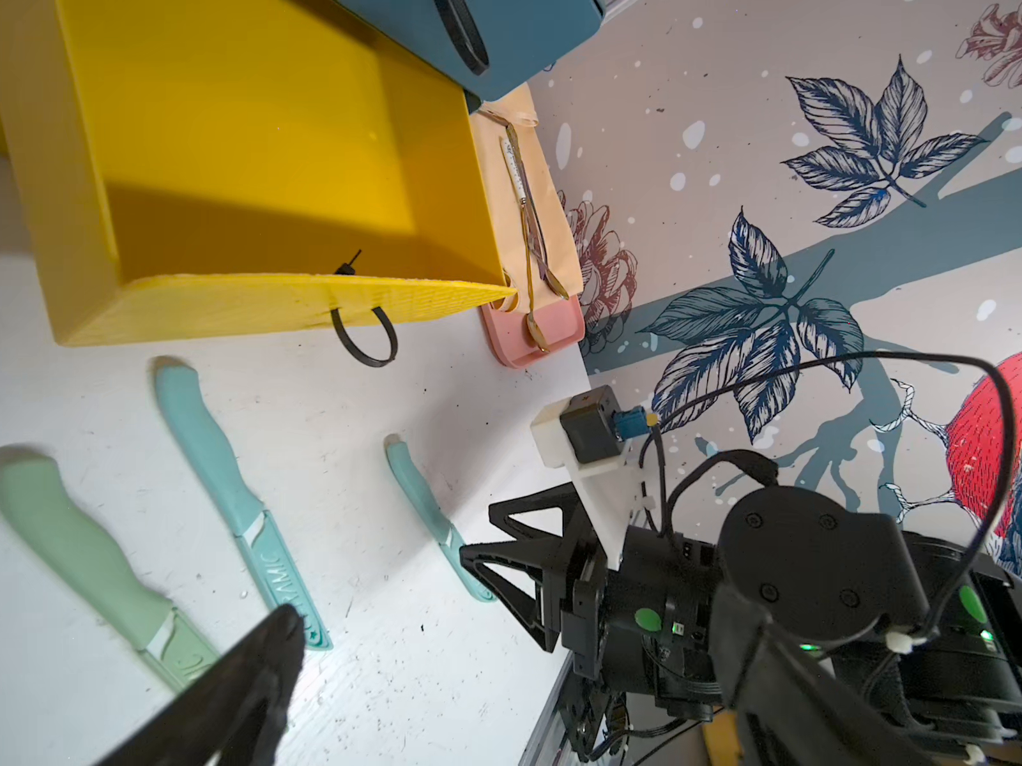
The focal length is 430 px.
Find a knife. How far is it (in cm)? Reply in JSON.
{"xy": [204, 442], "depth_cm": 21.9}
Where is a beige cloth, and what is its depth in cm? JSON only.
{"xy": [502, 195], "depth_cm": 56.1}
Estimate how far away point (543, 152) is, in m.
0.74
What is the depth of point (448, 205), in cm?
26.4
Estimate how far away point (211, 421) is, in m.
0.22
